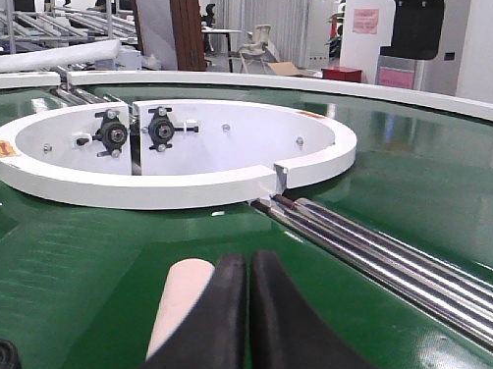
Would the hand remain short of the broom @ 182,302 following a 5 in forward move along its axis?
Yes
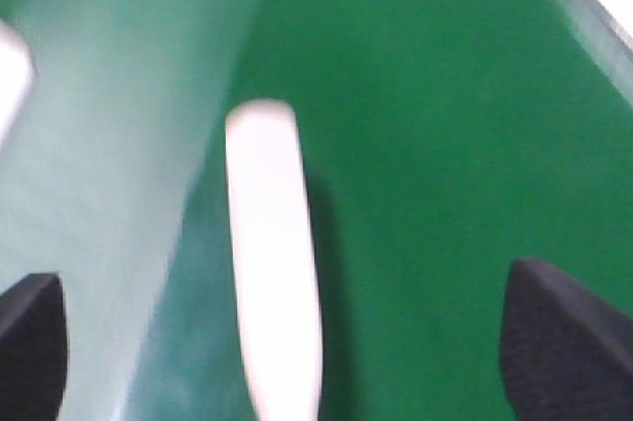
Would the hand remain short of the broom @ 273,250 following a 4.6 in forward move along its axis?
Yes
